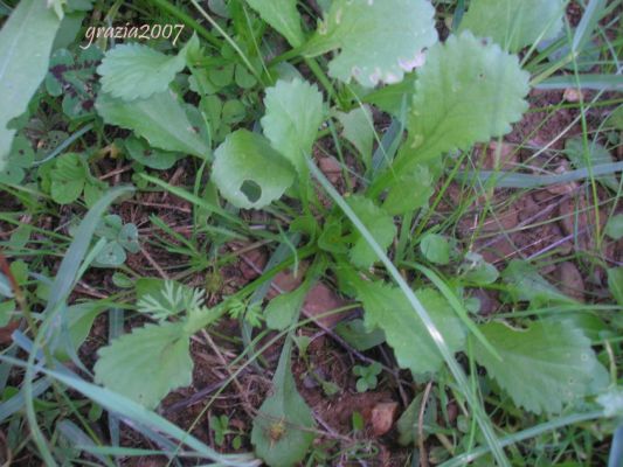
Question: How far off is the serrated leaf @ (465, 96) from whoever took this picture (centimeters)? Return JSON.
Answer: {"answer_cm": 33.2}

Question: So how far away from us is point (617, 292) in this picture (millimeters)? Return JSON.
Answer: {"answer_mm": 364}

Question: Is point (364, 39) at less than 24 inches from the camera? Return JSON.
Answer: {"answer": true}

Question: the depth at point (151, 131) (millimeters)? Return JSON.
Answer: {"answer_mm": 361}

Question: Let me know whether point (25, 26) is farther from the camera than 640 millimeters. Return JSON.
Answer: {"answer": false}

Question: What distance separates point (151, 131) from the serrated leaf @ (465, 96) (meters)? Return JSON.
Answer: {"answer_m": 0.122}

